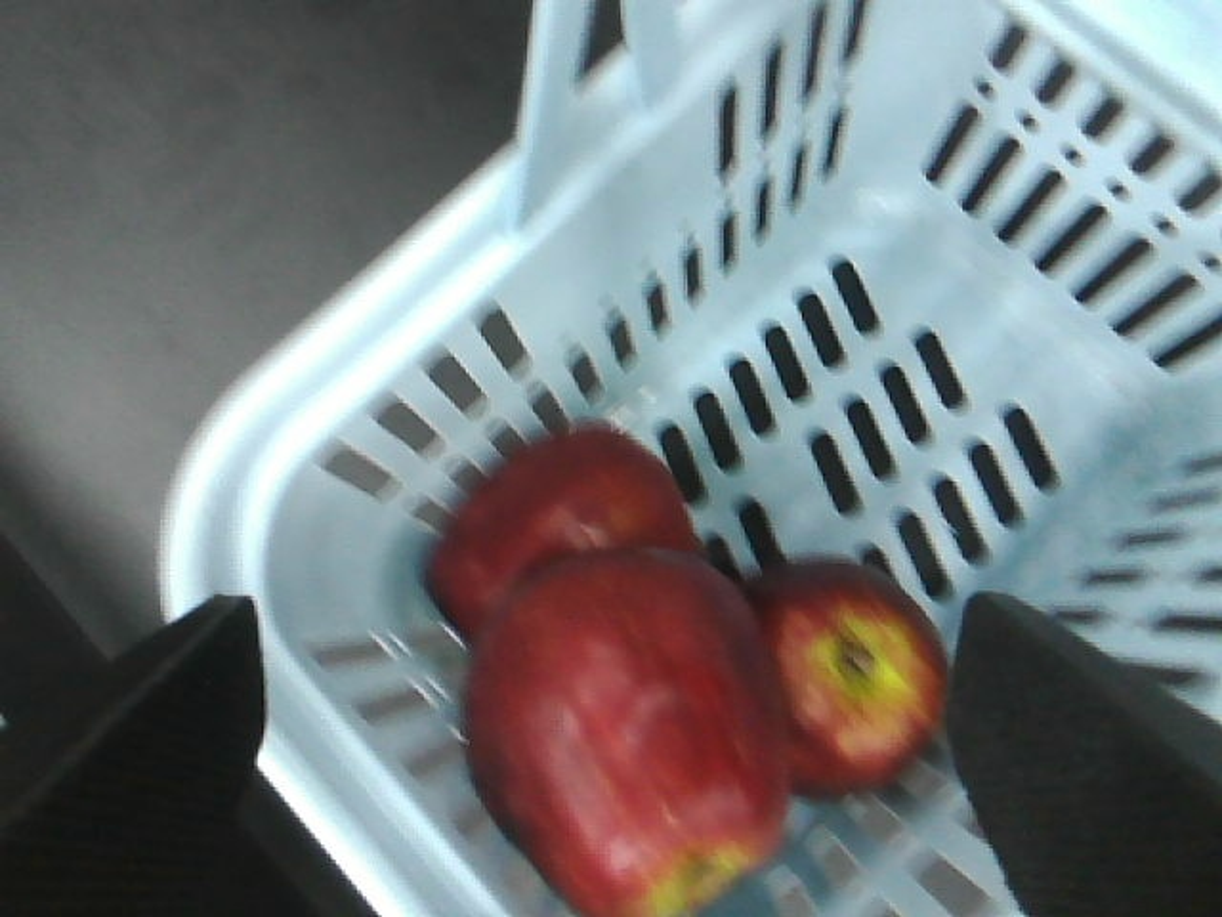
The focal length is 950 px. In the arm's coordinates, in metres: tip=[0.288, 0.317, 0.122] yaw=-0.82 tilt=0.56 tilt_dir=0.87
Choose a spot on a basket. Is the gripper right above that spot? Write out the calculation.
Basket: pixel (871, 256)
Going straight down, the gripper lands at: (632, 639)
Error right in the picture ≈ 0.084 m
Error up in the picture ≈ 0.137 m
Picture right, in the arm's axes = (cos(yaw), sin(yaw)) = (cos(-0.82), sin(-0.82)) = (0.682, -0.731)
Picture up, in the arm's axes = (-sin(yaw), cos(yaw)) = (0.731, 0.682)
Move = error right × picture right + error up × picture up = 0.084 × (0.682, -0.731) + 0.137 × (0.731, 0.682) = (0.157, 0.032) m
New position = tip + move = (0.288, 0.317) + (0.157, 0.032) = (0.445, 0.349) m
Distance to move = √(0.157² + 0.032²) = 0.160 m
Lined up (within 0.02 m)? 0.160 ≥ 0.02, so no
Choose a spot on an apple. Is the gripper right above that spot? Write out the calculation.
Apple: pixel (625, 702)
Going straight down, the gripper lands at: (632, 639)
Error right in the picture ≈ -0.001 m
Error up in the picture ≈ -0.014 m
Picture right, in the arm's axes = (cos(yaw), sin(yaw)) = (cos(-0.82), sin(-0.82)) = (0.682, -0.731)
Picture up, in the arm's axes = (-sin(yaw), cos(yaw)) = (0.731, 0.682)
Move = error right × picture right + error up × picture up = -0.001 × (0.682, -0.731) + (-0.014) × (0.731, 0.682) = (-0.011, -0.009) m
New position = tip + move = (0.288, 0.317) + (-0.011, -0.009) = (0.277, 0.308) m
Distance to move = √((-0.011)² + (-0.009)²) = 0.014 m
Lined up (within 0.02 m)? 0.014 < 0.02, so yes
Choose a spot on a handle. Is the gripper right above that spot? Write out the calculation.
Handle: pixel (659, 62)
Going straight down, the gripper lands at: (632, 639)
Error right in the picture ≈ 0.005 m
Error up in the picture ≈ 0.124 m
Picture right, in the arm's axes = (cos(yaw), sin(yaw)) = (cos(-0.82), sin(-0.82)) = (0.682, -0.731)
Picture up, in the arm's axes = (-sin(yaw), cos(yaw)) = (0.731, 0.682)
Move = error right × picture right + error up × picture up = 0.005 × (0.682, -0.731) + 0.124 × (0.731, 0.682) = (0.094, 0.081) m
New position = tip + move = (0.288, 0.317) + (0.094, 0.081) = (0.382, 0.398) m
Distance to move = √(0.094² + 0.081²) = 0.124 m
Lined up (within 0.02 m)? 0.124 ≥ 0.02, so no
